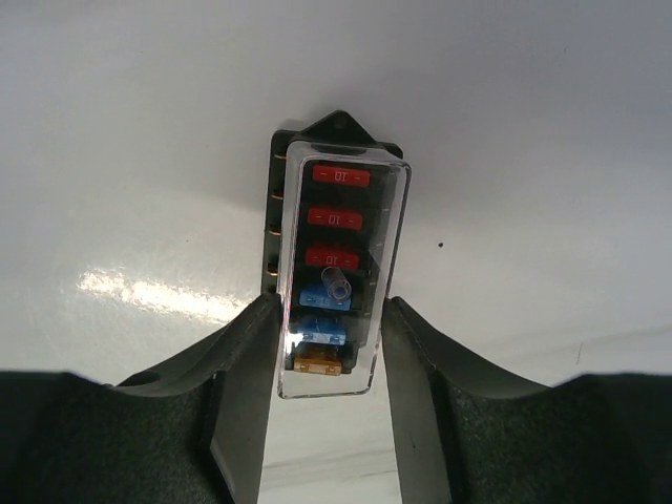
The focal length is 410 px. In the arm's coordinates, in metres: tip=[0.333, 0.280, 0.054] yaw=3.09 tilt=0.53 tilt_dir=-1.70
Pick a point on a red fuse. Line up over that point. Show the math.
Red fuse: at (322, 215)
Going straight down, the gripper lands at: (323, 304)
Gap right in the image ≈ 0.000 m
Gap up in the image ≈ 0.033 m
Image right, in the arm's axes = (cos(yaw), sin(yaw)) = (cos(3.09), sin(3.09)) = (-0.999, 0.052)
Image up, in the arm's axes = (-sin(yaw), cos(yaw)) = (-0.052, -0.999)
Move = gap right × image right + gap up × image up = 0.000 × (-0.999, 0.052) + 0.033 × (-0.052, -0.999) = (-0.002, -0.033) m
Goal = tip + move = (0.333, 0.280) + (-0.002, -0.033) = (0.331, 0.247) m
Distance to move = √((-0.002)² + (-0.033)²) = 0.033 m
Lined up before the move (within 0.02 m)? 0.033 ≥ 0.02, so no
